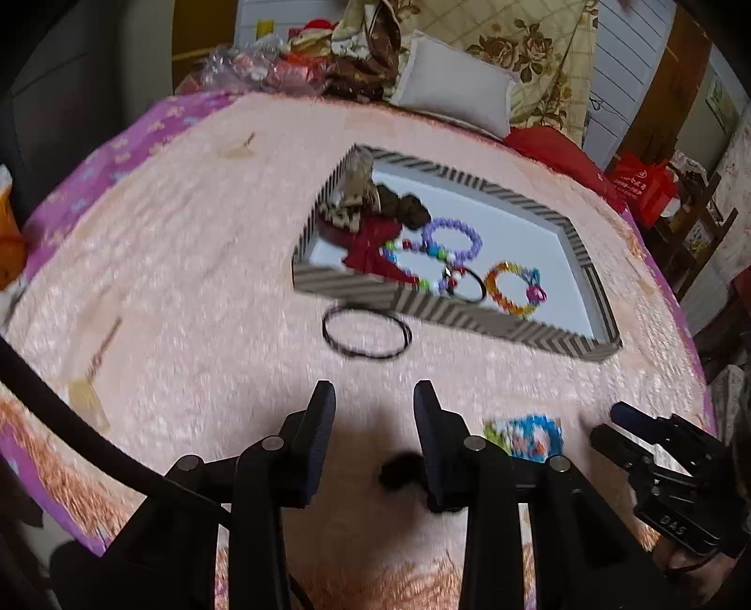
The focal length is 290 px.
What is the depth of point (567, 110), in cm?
68.7
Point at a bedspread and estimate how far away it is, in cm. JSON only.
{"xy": [183, 250], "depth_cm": 22.4}
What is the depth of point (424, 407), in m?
0.099
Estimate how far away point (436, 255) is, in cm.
26.9
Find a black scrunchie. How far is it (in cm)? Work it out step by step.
Position in the image: (334, 310)
Opposite edges: (322, 327), (412, 336)
Size in the image = sqrt((412 - 322)**2 + (336 - 327)**2) = 90 px
Real size ~ 6.8 cm
Depth = focal length * real size / size in the image = 290 * 6.8 / 90 = 21.9 cm
